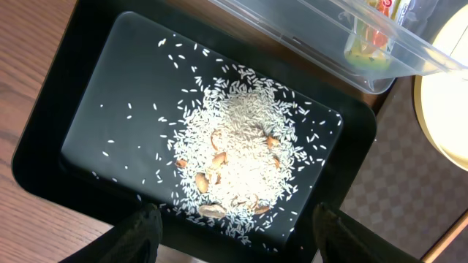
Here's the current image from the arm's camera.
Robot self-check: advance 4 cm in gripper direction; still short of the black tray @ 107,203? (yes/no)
yes

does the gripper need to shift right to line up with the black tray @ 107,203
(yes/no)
no

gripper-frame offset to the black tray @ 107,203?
left by 11.9 cm; down by 8.5 cm; forward by 9.7 cm

